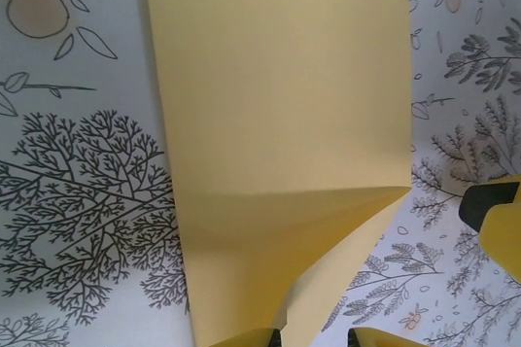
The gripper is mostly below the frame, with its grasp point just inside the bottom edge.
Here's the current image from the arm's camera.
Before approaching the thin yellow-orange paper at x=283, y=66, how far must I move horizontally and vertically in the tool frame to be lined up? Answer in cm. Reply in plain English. The alignment correction needed for the thin yellow-orange paper at x=283, y=66 in the gripper frame is 1.0 centimeters left and 5.9 centimeters up.
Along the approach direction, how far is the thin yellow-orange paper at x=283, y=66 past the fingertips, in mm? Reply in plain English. Ignoring sideways offset, the thin yellow-orange paper at x=283, y=66 is ahead of the fingertips along the gripper's axis by 64 millimeters.
